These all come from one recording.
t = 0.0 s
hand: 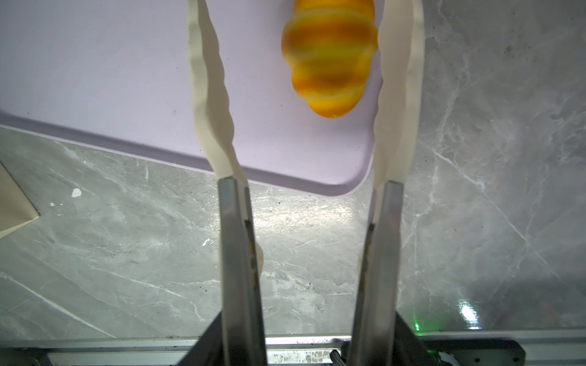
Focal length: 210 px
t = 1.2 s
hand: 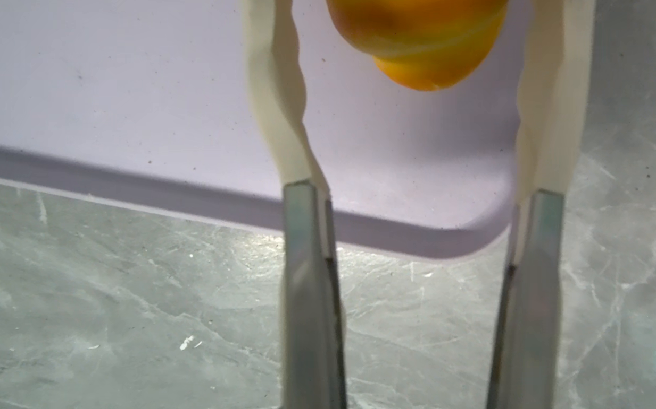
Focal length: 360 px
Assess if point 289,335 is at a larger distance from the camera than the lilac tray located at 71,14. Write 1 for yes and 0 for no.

0

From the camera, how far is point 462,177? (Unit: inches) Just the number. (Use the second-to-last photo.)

7.5

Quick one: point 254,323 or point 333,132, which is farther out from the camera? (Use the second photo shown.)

point 254,323

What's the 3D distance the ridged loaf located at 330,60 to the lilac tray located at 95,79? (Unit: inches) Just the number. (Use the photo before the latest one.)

8.5

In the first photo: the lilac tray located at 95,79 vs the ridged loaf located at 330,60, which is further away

lilac tray

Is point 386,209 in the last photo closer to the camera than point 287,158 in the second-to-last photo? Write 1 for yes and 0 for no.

1

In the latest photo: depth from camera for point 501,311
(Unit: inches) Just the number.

2.6

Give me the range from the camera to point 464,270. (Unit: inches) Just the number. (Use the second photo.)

6.3

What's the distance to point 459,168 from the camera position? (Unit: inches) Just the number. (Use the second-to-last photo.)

7.5

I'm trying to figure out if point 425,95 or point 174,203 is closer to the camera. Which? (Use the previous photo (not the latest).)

point 425,95

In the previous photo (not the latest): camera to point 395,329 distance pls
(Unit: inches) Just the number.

2.6

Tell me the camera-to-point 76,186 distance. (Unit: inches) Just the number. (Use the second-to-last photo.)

8.7

